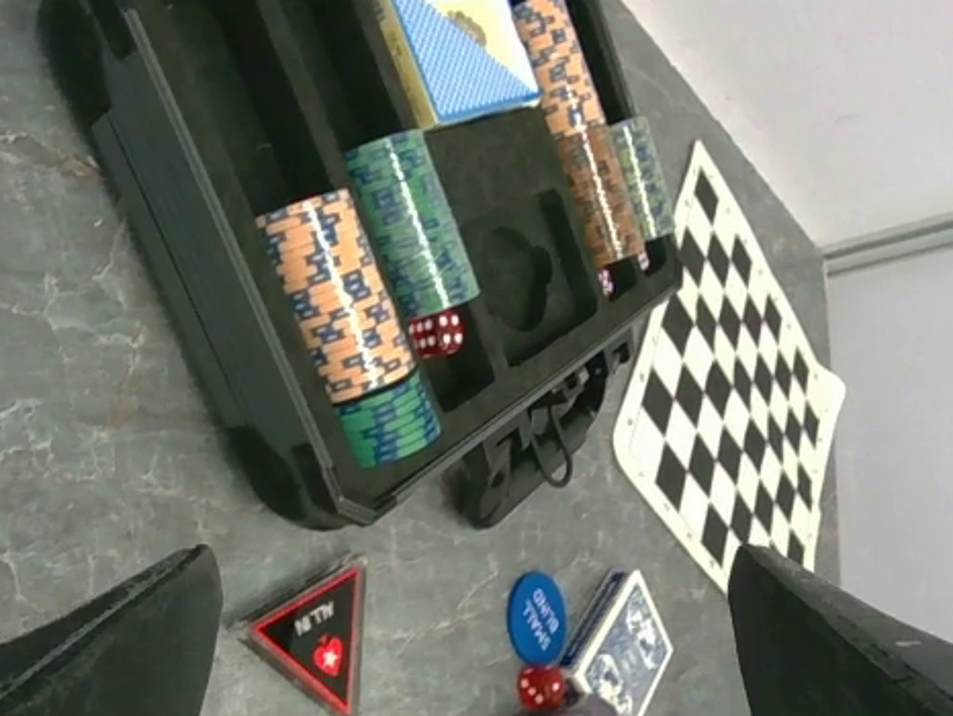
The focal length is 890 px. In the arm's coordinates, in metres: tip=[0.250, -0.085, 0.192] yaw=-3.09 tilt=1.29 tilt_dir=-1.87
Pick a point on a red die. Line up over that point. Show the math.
Red die: pixel (442, 334)
Spot straight below the gripper: (1, 608)
Error right in the image ≈ 0.143 m
Error up in the image ≈ 0.117 m
Image right, in the arm's axes = (cos(yaw), sin(yaw)) = (cos(-3.09), sin(-3.09)) = (-0.999, -0.052)
Image up, in the arm's axes = (-sin(yaw), cos(yaw)) = (0.052, -0.999)
Move = error right * image right + error up * image up = 0.143 * (-0.999, -0.052) + 0.117 * (0.052, -0.999) = (-0.137, -0.124) m
Goal = tip + move = (0.250, -0.085) + (-0.137, -0.124) = (0.113, -0.209) m
Length of the move = sqrt((-0.137)^2 + (-0.124)^2) = 0.185 m
Lined up to begin with (within 0.02 m)? 0.185 >= 0.02, so no
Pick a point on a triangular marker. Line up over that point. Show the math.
Triangular marker: pixel (305, 633)
Spot straight below the gripper: (1, 608)
Error right in the image ≈ 0.112 m
Error up in the image ≈ -0.005 m
Image right, in the arm's axes = (cos(yaw), sin(yaw)) = (cos(-3.09), sin(-3.09)) = (-0.999, -0.052)
Image up, in the arm's axes = (-sin(yaw), cos(yaw)) = (0.052, -0.999)
Move = error right * image right + error up * image up = 0.112 * (-0.999, -0.052) + (-0.005) * (0.052, -0.999) = (-0.112, -0.001) m
Goal = tip + move = (0.250, -0.085) + (-0.112, -0.001) = (0.138, -0.086) m
Length of the move = sqrt((-0.112)^2 + (-0.001)^2) = 0.112 m
Lined up to begin with (within 0.02 m)? 0.112 >= 0.02, so no
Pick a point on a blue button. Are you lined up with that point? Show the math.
Blue button: pixel (532, 602)
Spot straight below the gripper: (1, 608)
Error right in the image ≈ 0.266 m
Error up in the image ≈ 0.015 m
Image right, in the arm's axes = (cos(yaw), sin(yaw)) = (cos(-3.09), sin(-3.09)) = (-0.999, -0.052)
Image up, in the arm's axes = (-sin(yaw), cos(yaw)) = (0.052, -0.999)
Move = error right * image right + error up * image up = 0.266 * (-0.999, -0.052) + 0.015 * (0.052, -0.999) = (-0.265, -0.029) m
Goal = tip + move = (0.250, -0.085) + (-0.265, -0.029) = (-0.015, -0.114) m
Length of the move = sqrt((-0.265)^2 + (-0.029)^2) = 0.267 m
Lined up (within 0.02 m)? 0.267 >= 0.02, so no
